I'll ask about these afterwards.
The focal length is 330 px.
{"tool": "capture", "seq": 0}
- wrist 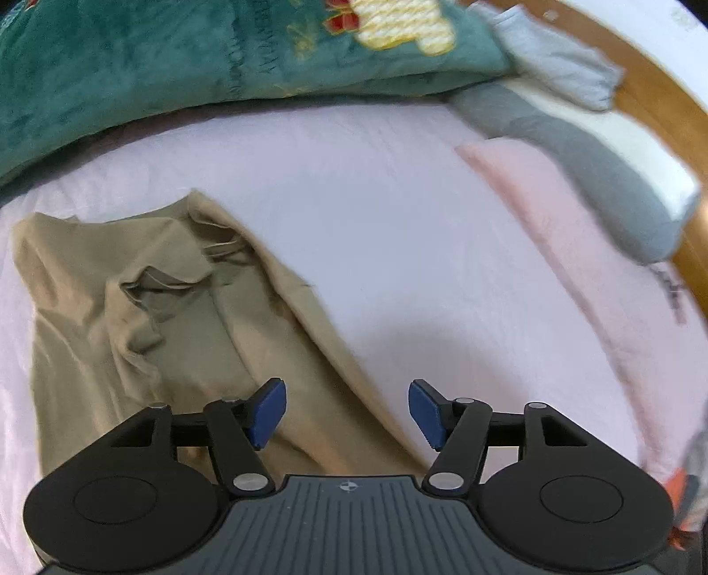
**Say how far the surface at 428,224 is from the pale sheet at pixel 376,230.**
8.3 cm

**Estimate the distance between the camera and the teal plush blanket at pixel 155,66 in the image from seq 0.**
24.8 cm

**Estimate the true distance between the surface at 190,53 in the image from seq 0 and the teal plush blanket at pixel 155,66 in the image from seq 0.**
4.3 cm

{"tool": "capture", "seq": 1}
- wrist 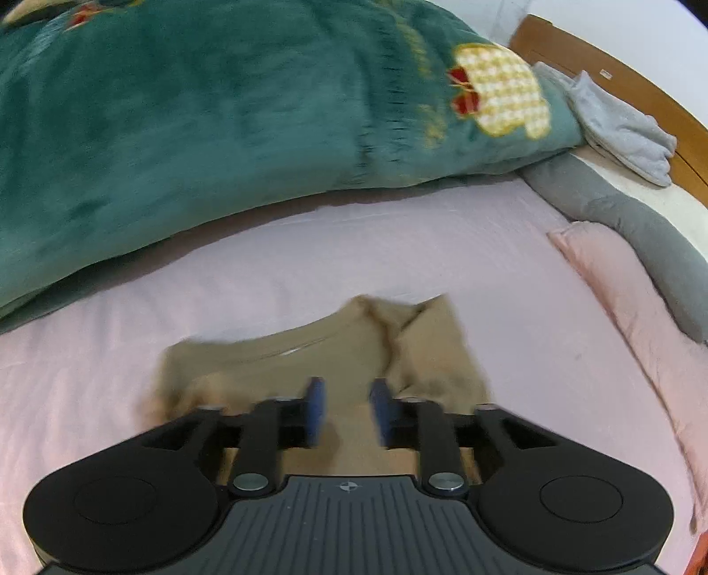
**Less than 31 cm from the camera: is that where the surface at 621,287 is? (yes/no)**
No

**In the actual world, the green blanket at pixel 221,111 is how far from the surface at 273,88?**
5.5 cm

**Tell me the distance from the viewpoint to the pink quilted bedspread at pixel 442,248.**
43.2 cm

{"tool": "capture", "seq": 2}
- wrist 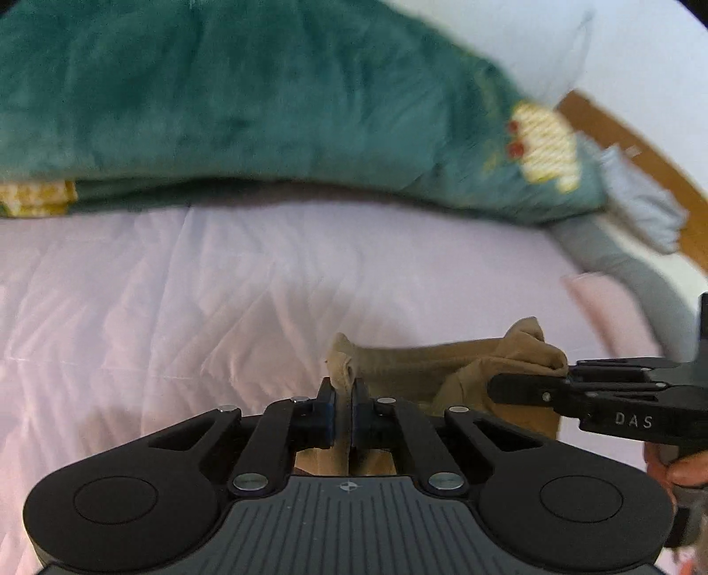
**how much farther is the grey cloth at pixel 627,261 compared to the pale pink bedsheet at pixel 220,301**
30.2 cm

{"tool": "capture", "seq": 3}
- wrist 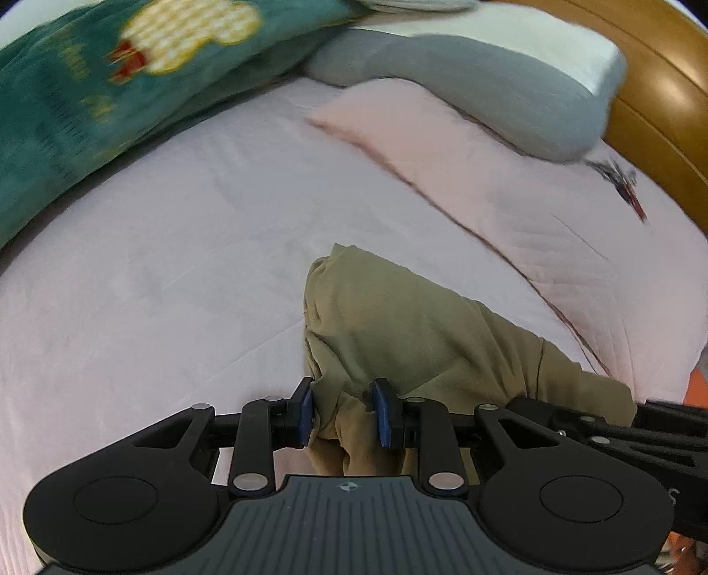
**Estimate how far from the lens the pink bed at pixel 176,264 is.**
32.5 cm

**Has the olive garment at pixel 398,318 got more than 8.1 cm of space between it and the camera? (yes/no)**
Yes

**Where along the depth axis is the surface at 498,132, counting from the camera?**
41.4 cm

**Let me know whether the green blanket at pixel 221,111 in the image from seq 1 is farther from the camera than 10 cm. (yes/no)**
Yes

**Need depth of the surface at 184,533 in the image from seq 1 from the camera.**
4.1 cm

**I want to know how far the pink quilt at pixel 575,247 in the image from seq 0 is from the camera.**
45.9 cm

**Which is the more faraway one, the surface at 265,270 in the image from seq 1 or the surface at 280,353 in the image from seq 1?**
The surface at 265,270 in the image from seq 1

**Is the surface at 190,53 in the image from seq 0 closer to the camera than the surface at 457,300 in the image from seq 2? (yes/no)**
Yes

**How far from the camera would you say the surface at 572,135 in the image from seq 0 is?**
47.6 cm

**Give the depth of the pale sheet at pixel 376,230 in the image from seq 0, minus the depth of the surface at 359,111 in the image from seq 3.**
-6.9 cm

